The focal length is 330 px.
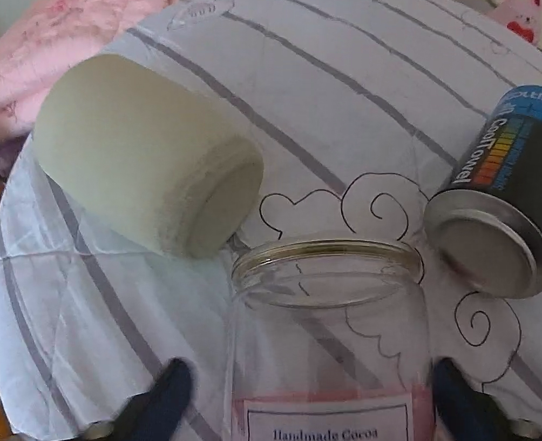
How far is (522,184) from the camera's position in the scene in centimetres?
9.7

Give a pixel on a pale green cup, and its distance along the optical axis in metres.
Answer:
(145, 158), 0.113 metres

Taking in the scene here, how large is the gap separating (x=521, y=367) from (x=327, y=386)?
118 mm

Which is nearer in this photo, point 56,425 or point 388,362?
point 388,362

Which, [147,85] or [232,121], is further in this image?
[232,121]

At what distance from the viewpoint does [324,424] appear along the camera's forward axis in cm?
6.6

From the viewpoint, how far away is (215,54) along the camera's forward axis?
231 mm

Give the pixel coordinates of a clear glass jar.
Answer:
(329, 401)

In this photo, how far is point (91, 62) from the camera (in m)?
0.13

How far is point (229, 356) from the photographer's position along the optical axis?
13.1 cm

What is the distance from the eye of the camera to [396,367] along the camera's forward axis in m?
0.07

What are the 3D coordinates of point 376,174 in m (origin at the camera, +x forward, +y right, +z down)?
(0.170, 0.055, -0.026)

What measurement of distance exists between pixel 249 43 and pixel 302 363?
236 mm

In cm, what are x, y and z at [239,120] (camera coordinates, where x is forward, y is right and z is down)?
(19.5, -1.9, -6.0)

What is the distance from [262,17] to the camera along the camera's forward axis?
254 mm

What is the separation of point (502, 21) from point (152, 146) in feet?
2.06

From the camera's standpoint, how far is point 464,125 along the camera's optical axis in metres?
0.18

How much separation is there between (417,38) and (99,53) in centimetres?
28.7
